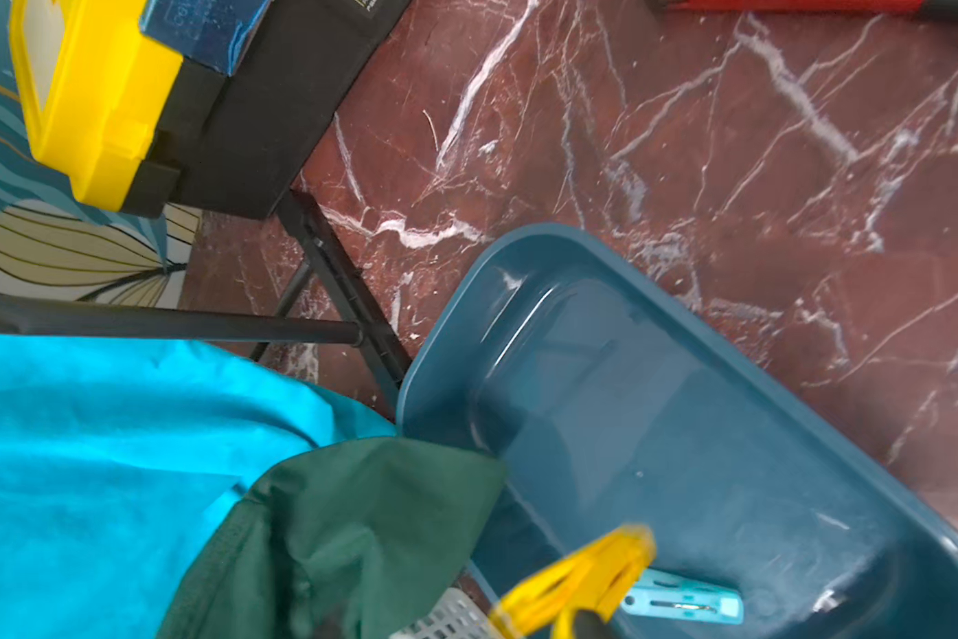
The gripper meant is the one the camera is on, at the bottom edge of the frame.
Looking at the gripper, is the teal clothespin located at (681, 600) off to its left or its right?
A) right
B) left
A
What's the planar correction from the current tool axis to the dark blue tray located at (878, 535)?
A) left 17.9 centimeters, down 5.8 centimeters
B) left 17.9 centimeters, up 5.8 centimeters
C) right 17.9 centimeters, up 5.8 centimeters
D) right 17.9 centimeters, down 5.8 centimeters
D
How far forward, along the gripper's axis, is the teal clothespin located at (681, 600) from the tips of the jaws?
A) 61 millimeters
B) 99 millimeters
B
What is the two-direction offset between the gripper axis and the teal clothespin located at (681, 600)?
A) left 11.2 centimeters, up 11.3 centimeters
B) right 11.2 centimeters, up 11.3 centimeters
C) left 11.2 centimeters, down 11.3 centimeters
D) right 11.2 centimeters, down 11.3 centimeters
D
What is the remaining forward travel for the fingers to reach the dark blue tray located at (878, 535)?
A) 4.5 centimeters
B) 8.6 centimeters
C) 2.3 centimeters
B
